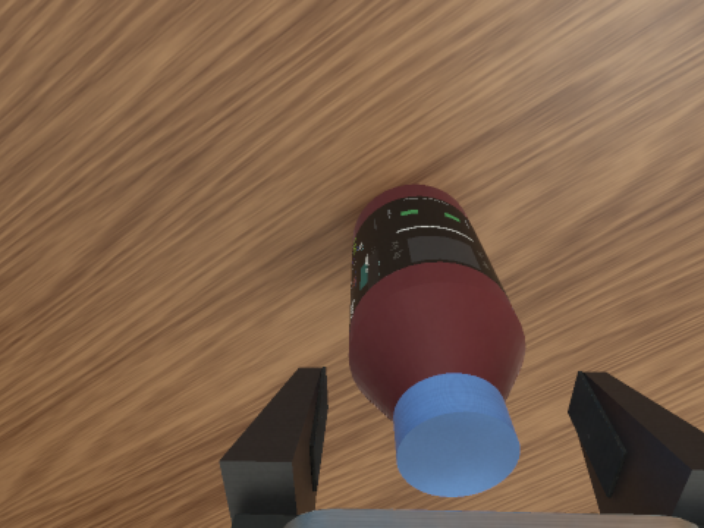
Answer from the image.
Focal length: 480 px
Please tell me the depth of the spot at column 539, row 436 as seen from the camera. Report lengths in millimetres. Digits only. Answer: 282
Depth difference? the spot at column 159, row 260 vs. the bottle at column 434, row 341. Report lengths in millimetres. Digits only. Answer: 103
Relative to the camera, is the spot at column 415, row 242 nearer than the spot at column 254, row 125? Yes or no? Answer: yes
Which one is deeper in the image, the spot at column 60, row 411 or the spot at column 123, row 22? Answer: spot at column 60, row 411
From the viewpoint of this shot, is the spot at column 549, row 50 under 89 millimetres away? Yes or no? Answer: no
